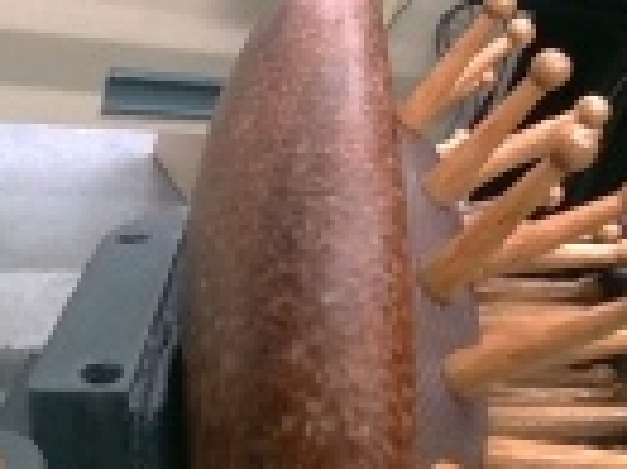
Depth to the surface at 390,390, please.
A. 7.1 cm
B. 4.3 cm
A
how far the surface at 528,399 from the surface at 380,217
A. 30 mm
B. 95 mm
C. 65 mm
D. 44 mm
A
